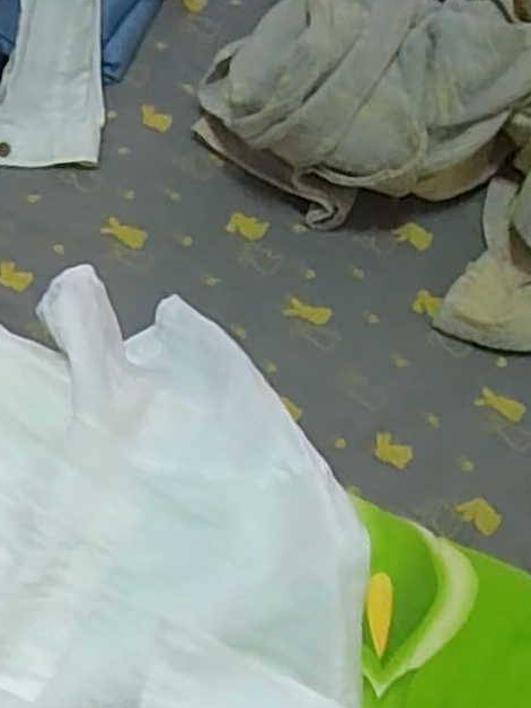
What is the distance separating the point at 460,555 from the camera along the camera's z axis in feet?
1.957

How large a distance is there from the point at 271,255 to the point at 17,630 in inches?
16.41

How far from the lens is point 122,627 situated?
1.647 ft

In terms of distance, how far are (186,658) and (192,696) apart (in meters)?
0.022

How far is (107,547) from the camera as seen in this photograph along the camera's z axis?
522 millimetres

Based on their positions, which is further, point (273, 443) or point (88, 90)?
point (88, 90)

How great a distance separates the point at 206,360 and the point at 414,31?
0.333 m

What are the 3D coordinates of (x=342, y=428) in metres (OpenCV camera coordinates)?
(0.064, 0.065, 0.699)

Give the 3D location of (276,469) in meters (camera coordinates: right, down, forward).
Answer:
(0.007, 0.081, 0.571)

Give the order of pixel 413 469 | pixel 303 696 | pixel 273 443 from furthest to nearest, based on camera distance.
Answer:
pixel 413 469, pixel 273 443, pixel 303 696

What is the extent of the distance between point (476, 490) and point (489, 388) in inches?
3.77

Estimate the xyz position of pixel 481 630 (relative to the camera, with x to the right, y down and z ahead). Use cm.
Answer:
(14.7, 19.0, 56.4)

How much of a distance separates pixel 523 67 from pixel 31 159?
1.463 feet

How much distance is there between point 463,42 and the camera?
2.261 feet

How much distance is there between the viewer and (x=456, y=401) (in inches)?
28.55

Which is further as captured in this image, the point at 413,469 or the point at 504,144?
the point at 504,144

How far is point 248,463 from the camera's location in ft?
1.884

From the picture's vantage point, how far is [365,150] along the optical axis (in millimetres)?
708

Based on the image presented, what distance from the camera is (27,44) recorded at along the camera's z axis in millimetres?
797

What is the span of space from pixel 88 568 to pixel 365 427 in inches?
11.12

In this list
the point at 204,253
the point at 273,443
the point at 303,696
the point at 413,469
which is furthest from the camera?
the point at 204,253

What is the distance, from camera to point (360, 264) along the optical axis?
2.553 feet
